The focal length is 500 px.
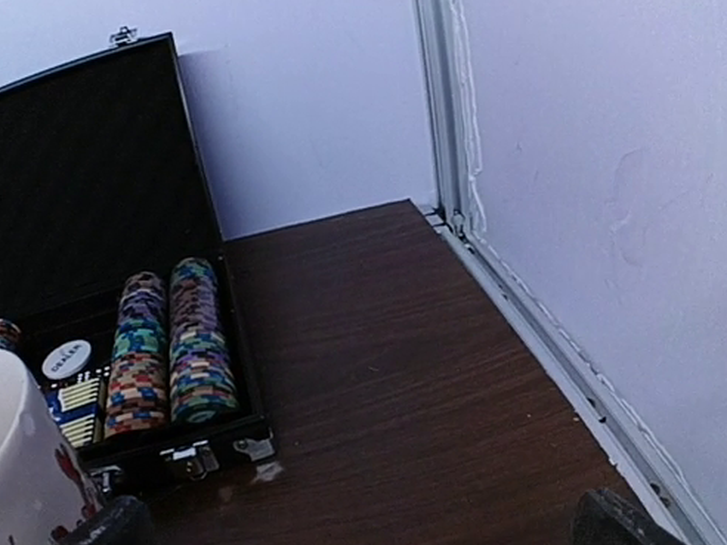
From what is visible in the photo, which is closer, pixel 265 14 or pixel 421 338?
pixel 421 338

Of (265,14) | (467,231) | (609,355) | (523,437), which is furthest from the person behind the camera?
(467,231)

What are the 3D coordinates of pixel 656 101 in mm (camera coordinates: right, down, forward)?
(147, -85, 212)

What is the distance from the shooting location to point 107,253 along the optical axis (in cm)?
39.8

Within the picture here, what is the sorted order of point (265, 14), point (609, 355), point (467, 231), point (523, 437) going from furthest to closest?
point (467, 231), point (265, 14), point (609, 355), point (523, 437)

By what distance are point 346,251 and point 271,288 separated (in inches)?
3.13

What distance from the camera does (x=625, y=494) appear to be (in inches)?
8.04

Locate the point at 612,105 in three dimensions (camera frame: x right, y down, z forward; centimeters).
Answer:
(14.2, -9.4, 25.1)

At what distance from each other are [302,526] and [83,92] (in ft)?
1.253

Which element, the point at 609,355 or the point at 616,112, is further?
the point at 609,355

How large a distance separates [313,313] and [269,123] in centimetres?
21.4

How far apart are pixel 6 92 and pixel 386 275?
0.381m

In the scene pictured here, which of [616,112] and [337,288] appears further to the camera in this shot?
[337,288]

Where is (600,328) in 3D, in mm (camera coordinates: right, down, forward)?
(167, 40, 325)

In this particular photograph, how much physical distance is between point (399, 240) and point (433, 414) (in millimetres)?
219

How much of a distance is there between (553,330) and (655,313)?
0.422 feet

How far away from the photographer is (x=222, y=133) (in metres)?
0.476

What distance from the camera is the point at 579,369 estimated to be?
342mm

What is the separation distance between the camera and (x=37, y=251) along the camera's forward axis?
14.99 inches

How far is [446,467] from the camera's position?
0.794ft

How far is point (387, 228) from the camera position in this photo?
1.600 feet

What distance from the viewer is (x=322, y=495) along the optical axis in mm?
238

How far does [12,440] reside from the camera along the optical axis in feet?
0.339
